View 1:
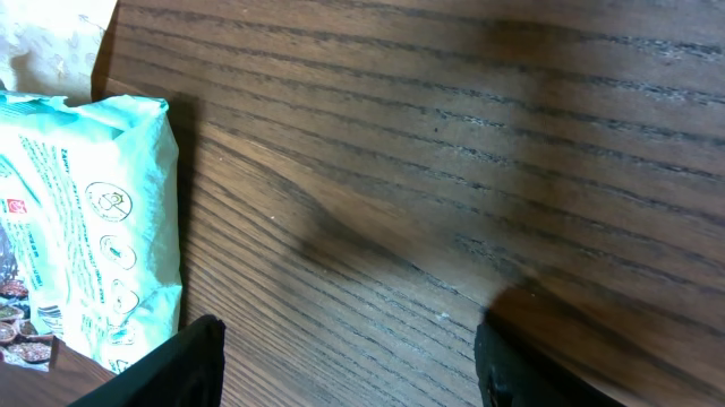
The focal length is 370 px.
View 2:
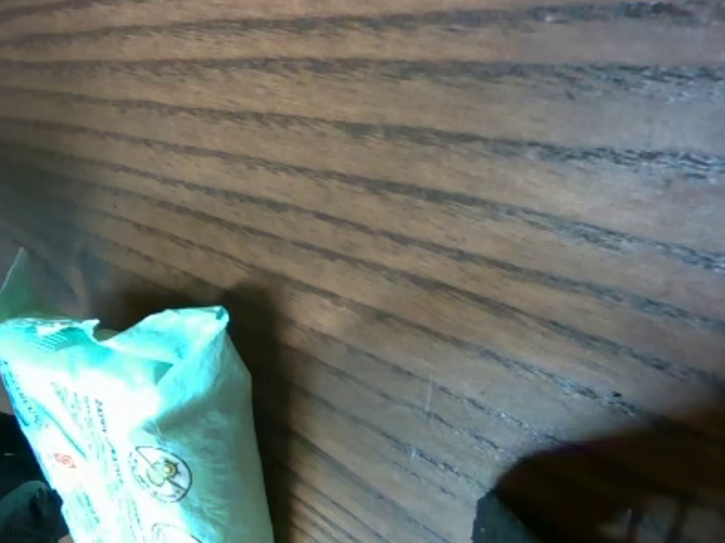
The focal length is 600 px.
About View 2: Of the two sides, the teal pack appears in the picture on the left.
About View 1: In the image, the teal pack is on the left.
